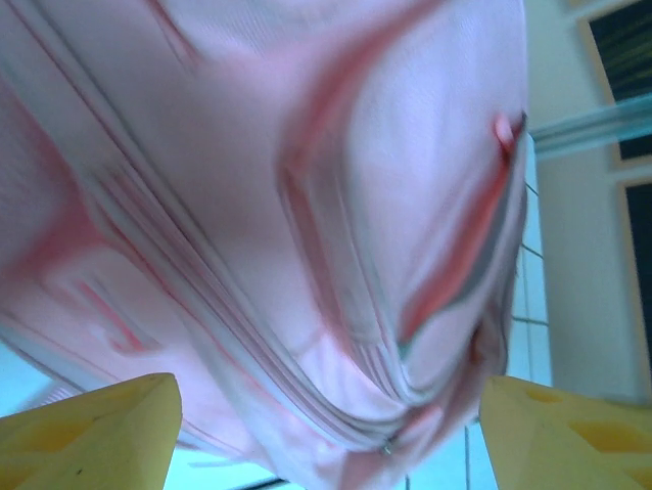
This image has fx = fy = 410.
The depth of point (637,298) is 58.0 cm.
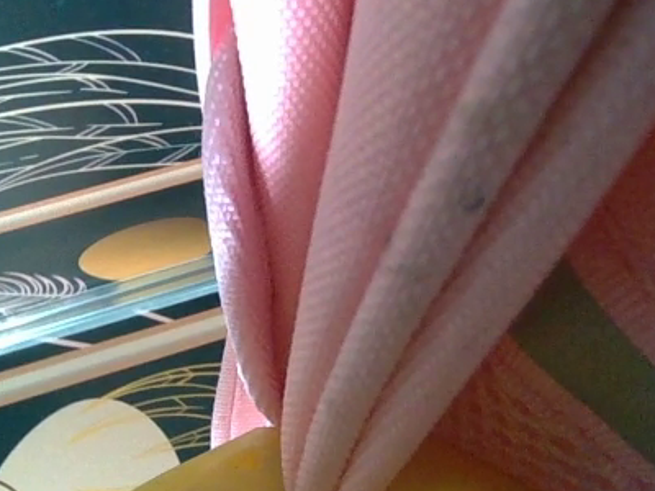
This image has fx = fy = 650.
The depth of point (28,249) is 70.9 cm.
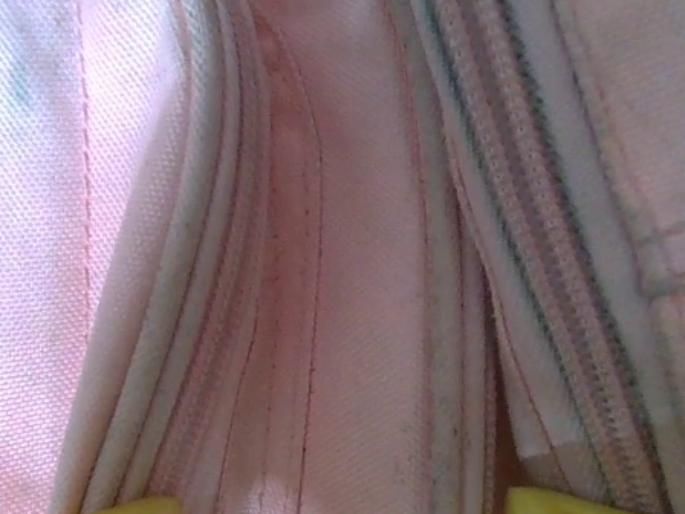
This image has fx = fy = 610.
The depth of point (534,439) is 7.7 cm.
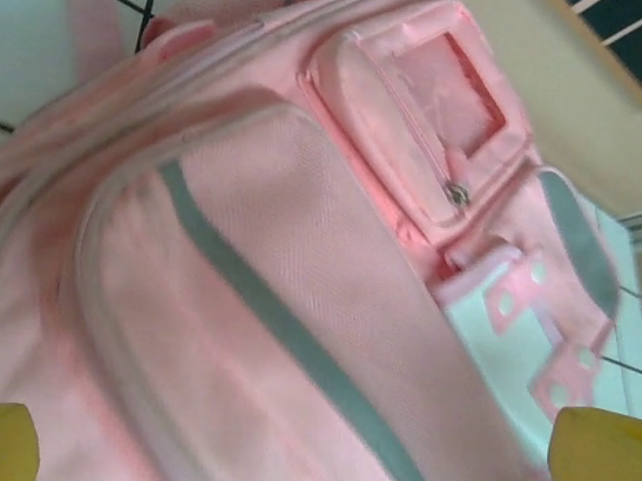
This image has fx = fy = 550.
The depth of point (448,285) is 25.6 cm.
